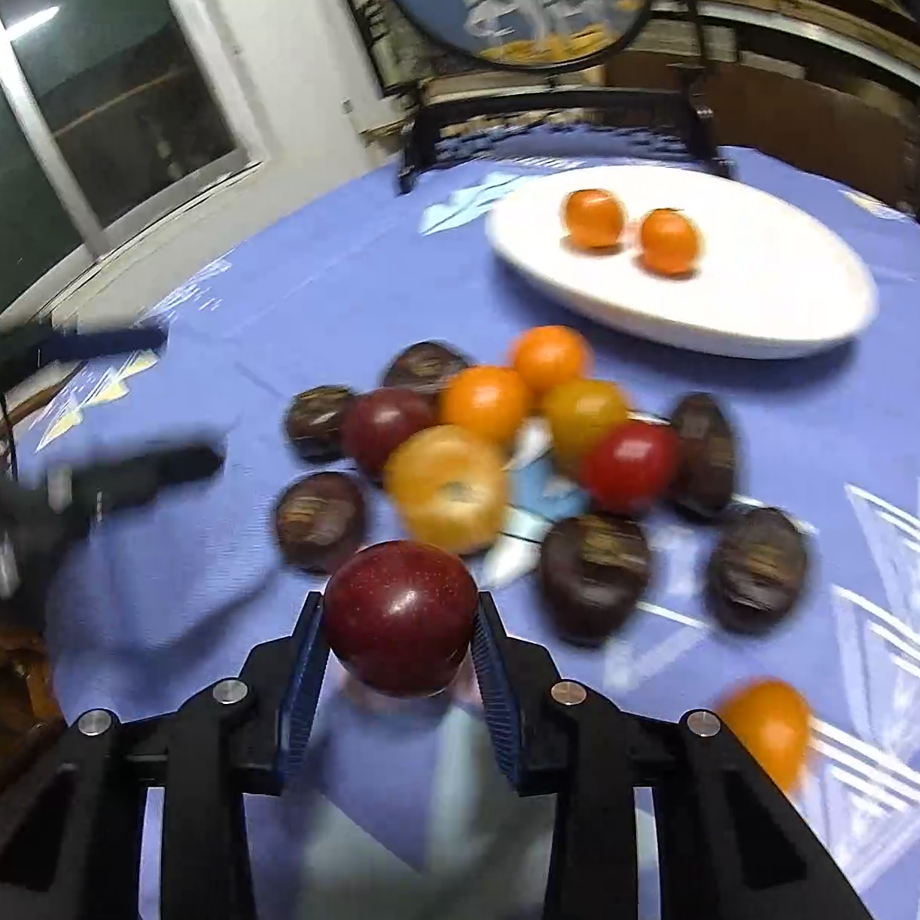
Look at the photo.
Q1. How much is the width of the dark red fruit at pixel <399, 616>?
A1. About 36 mm.

Q2. Which sits closer to the camera, the dark red fruit at pixel <399, 616> or the white plate at pixel <775, 307>, in this frame?
A2. The dark red fruit.

